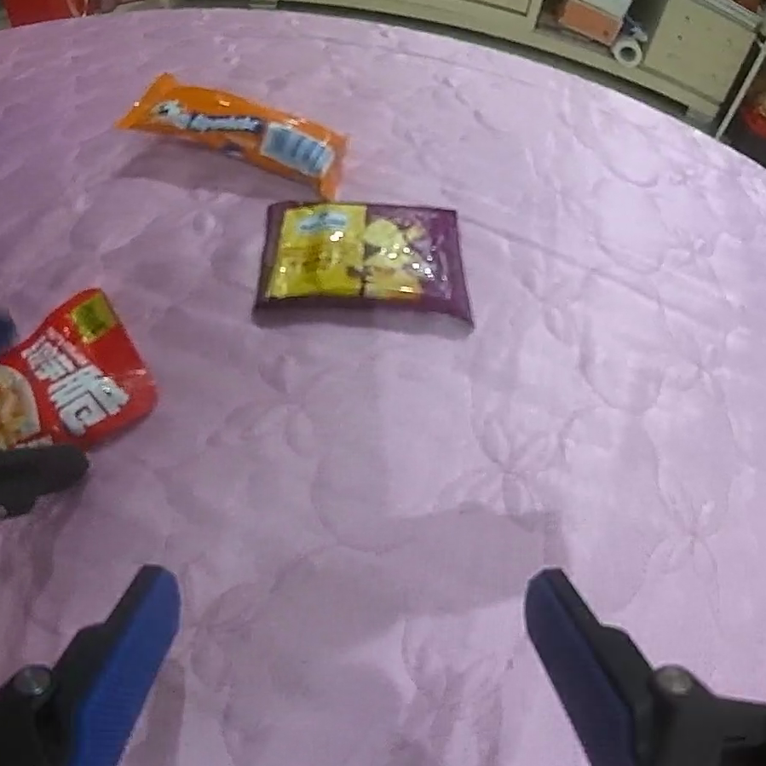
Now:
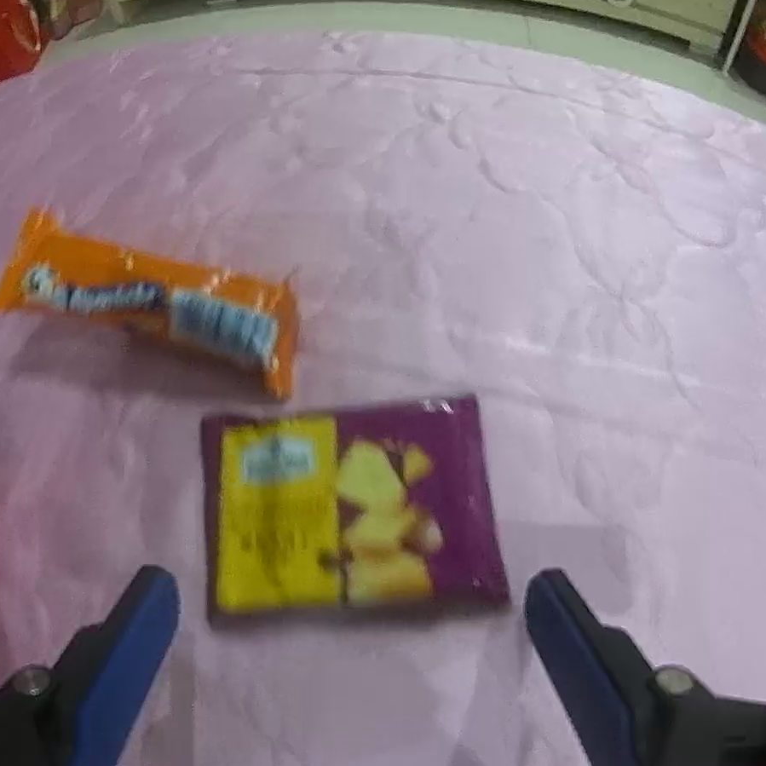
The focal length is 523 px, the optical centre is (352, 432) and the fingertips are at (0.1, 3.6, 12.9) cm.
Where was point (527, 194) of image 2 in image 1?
[506, 133]
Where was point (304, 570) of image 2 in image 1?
[337, 274]
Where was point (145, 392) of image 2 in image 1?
[227, 192]
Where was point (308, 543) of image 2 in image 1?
[341, 261]
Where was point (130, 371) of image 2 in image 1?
[217, 180]
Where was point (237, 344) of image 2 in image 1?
[306, 161]
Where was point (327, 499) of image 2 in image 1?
[356, 242]
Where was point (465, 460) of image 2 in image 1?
[447, 236]
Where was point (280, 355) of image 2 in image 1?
[331, 176]
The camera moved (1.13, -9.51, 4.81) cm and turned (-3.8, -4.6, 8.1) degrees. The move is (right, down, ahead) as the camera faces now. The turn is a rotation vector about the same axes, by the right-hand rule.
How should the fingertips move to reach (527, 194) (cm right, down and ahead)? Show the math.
In image 1: (506, 133)
Lens distortion: too large to triangulate
Depth ≈ 16.4 cm
Right of the camera ≈ 6.2 cm
Down from the camera ≈ -8.4 cm
From the fingertips = (right, down, depth) − fingertips = (6.2, -8.4, 16.4) − (0.1, 3.6, 12.9) = (6.1, -12.0, 3.5) cm
Is that point where the fingertips would close? no
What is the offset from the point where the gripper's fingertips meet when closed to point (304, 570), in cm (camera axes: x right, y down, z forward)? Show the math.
In image 1: (337, 274)
Lens distortion: small
Corrected for the turn = (337, 274) rotated by (3.8, 4.6, -8.1) degrees = (354, 236)
Shift in y = 236 − 570 = -334 px
Pixels from centre = 236 − 432 = -196 px
Depth = (focal length × move down − pixels from centre × move ahead) / shift = (523 × (-9.51) − (-196) × 4.81) / (-334) = (-4973.73 − (-942.76)) / (-334) = -4030.97 / (-334) = 12.1 cm
Right of the camera = (x − centre x) × depth / focal length = (304 − 352) × 12.1 / 523 = -1.1 cm
Down from the camera = (y − centre y) × depth / focal length = (570 − 432) × 12.1 / 523 = 3.2 cm
From the fingertips = (right, down, depth) − fingertips = (-1.1, 3.2, 12.1) − (0.1, 3.6, 12.9) = (-1.2, -0.4, -0.8) cm
Is that point where the fingertips would close? yes
